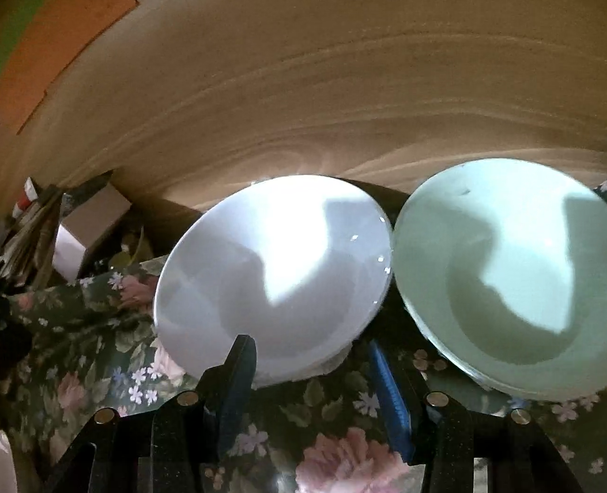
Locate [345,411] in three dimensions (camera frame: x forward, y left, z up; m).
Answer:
(0.130, -0.021, -0.084)

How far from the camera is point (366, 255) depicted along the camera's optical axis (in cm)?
16.0

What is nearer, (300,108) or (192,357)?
(192,357)

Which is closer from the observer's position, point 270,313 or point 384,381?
point 384,381

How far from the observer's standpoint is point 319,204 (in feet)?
0.62

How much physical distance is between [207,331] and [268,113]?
5.57 inches

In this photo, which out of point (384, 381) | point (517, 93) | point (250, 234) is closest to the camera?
point (384, 381)

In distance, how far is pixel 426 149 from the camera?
17.3 centimetres

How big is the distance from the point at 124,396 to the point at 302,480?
15.4 cm

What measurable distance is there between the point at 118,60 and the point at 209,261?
0.16m

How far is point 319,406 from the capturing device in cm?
13.6

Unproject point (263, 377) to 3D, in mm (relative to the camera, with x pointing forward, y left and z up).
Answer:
(108, 16, -52)

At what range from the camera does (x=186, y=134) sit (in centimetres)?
18.4

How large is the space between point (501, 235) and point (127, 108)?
269 mm

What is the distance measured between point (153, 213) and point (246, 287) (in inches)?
4.94

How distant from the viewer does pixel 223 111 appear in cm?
16.9

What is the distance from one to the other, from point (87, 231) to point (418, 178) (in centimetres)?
25.5

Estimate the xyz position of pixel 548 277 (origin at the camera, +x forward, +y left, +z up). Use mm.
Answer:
(132, -151, -15)

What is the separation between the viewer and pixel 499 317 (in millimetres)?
135

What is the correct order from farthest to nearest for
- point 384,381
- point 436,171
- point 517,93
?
point 436,171
point 517,93
point 384,381

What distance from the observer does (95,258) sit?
0.20 m

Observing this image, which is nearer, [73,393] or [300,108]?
[300,108]

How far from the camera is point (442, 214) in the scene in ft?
0.51
